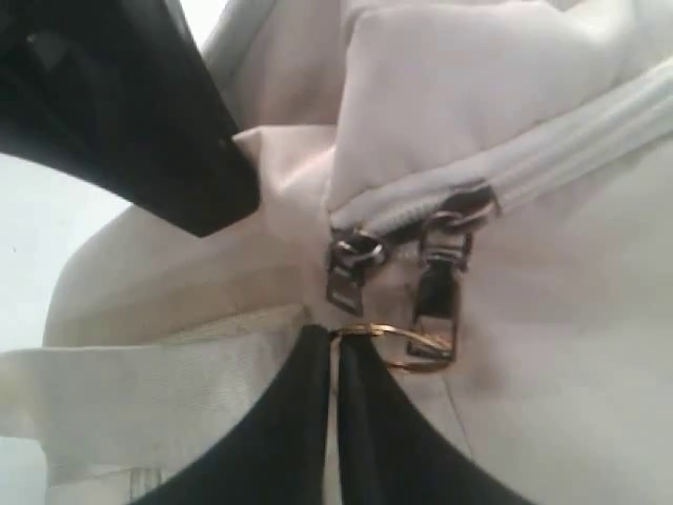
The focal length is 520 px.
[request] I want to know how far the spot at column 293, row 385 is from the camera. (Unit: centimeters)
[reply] approximately 8.9 centimeters
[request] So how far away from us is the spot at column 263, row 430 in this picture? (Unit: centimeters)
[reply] approximately 7.5 centimeters
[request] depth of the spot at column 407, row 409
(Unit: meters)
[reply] approximately 0.084 meters
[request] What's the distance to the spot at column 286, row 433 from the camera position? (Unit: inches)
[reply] approximately 2.9 inches
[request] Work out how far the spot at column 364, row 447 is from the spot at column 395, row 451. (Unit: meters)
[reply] approximately 0.004 meters
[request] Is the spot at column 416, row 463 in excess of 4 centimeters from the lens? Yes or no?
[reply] yes
